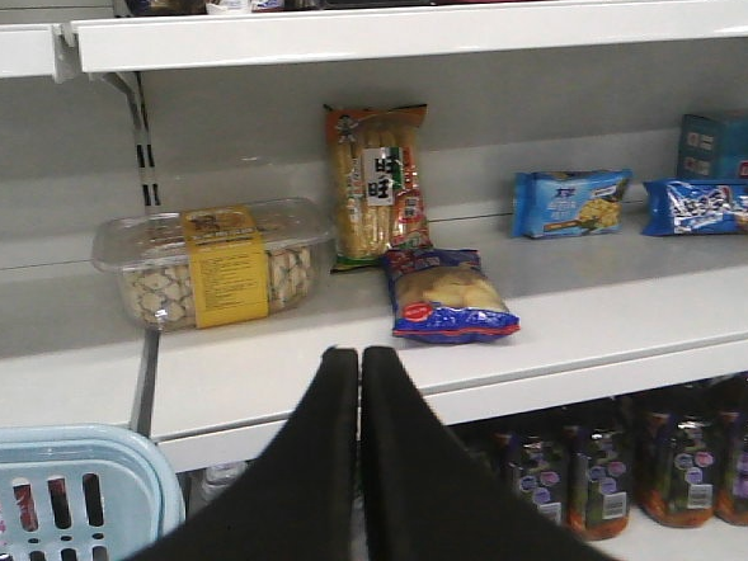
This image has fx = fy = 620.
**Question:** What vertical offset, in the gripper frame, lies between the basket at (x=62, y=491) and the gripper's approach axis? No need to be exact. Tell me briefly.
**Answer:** About 17cm down.

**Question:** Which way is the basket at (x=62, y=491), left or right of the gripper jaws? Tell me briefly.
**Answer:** Looks like left.

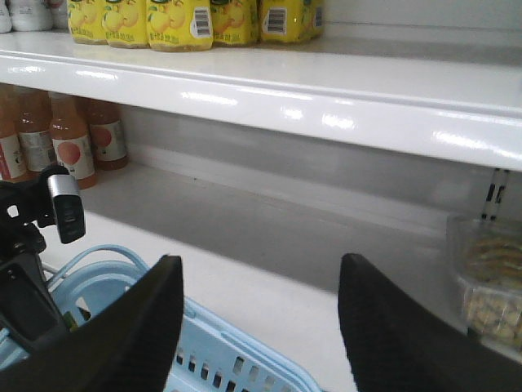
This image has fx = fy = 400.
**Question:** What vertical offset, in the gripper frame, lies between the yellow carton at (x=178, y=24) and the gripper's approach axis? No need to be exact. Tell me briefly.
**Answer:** About 8cm up.

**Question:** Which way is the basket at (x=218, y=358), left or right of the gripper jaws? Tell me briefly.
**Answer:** Looks like left.

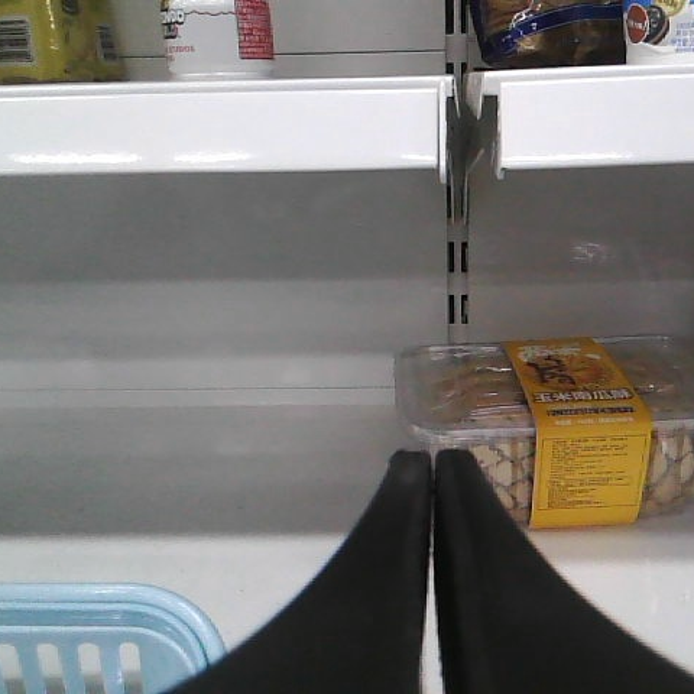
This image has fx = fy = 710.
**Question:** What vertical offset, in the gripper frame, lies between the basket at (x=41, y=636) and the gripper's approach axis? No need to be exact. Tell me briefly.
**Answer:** About 16cm down.

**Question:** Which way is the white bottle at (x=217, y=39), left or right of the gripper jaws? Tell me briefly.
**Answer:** Looks like left.

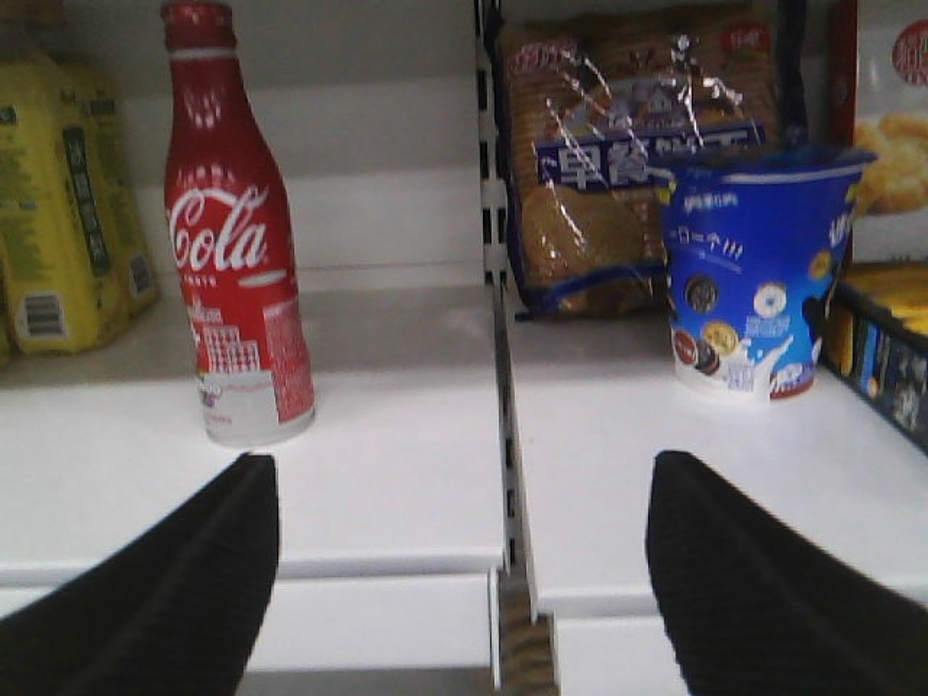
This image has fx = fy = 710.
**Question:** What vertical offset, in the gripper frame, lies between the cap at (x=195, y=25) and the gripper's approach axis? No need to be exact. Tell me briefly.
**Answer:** About 8cm up.

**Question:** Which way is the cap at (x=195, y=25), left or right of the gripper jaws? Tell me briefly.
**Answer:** Looks like left.

